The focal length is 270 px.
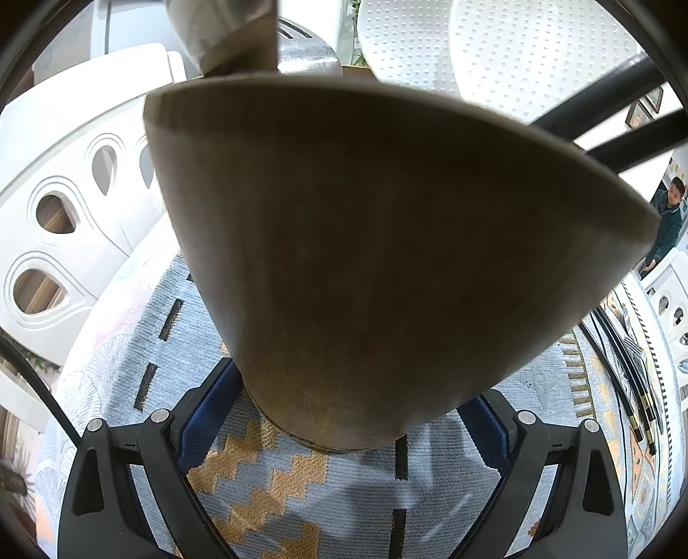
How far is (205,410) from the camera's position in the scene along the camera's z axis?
79mm

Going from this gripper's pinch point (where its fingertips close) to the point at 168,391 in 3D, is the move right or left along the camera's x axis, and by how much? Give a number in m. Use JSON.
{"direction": "left", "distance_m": 0.083}

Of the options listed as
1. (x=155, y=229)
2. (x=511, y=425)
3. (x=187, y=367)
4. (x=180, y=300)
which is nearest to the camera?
(x=511, y=425)

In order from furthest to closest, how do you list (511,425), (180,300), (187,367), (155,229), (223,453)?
(155,229) > (180,300) > (187,367) > (223,453) > (511,425)

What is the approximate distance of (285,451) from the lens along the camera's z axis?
0.316 ft

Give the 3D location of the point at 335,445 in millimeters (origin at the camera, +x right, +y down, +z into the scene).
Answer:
(-2, 61, 88)

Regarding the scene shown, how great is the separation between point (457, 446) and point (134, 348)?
6.83 inches

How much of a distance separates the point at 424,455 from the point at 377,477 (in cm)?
2.5

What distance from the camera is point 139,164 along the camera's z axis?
0.192 metres

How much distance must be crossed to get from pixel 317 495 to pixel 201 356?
3.38 inches

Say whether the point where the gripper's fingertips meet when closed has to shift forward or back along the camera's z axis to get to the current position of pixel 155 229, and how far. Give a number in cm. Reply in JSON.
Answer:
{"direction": "forward", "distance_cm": 4.1}

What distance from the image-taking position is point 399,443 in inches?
4.10

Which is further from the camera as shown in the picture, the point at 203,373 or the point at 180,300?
the point at 180,300

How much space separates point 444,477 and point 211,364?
12.6 cm

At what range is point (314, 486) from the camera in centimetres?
8.8

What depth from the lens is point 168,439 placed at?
2.37 inches

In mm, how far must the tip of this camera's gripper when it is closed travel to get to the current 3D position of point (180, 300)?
96

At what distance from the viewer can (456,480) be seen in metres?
0.092

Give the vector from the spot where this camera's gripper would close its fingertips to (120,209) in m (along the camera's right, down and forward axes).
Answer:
(-0.210, -0.108, 0.047)

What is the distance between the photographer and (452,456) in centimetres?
10.0

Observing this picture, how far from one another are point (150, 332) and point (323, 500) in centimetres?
12.0

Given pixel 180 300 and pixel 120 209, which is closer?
pixel 180 300

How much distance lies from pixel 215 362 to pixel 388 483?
0.327 ft

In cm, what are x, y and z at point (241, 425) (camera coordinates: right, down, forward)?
(-4.4, 6.2, 10.0)

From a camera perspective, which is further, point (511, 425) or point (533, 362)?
point (533, 362)

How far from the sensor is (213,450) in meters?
0.089

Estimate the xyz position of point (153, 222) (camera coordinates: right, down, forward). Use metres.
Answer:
(-0.198, -0.068, 0.222)
